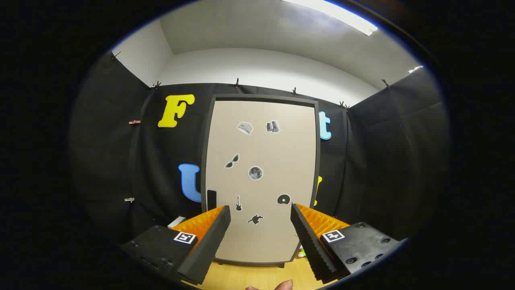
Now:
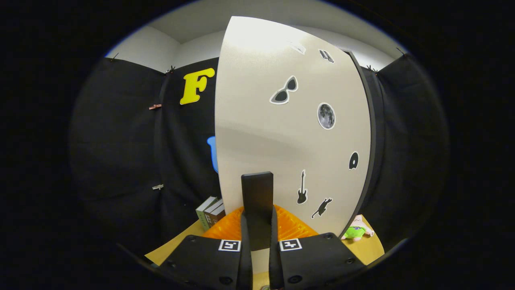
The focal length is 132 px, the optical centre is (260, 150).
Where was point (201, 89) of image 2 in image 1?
[179, 115]
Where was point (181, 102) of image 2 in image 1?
[159, 124]
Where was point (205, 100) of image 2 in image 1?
[178, 129]
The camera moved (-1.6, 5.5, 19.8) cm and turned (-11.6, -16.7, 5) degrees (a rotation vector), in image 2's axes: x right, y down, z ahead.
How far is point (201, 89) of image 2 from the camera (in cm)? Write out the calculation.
Same point in image 1: (179, 115)
Lens distortion: too large to triangulate
Estimated depth ≈ 75.5 cm
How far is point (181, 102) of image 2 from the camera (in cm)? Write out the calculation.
Same point in image 1: (159, 124)
Lens distortion: too large to triangulate
Estimated depth ≈ 78.7 cm
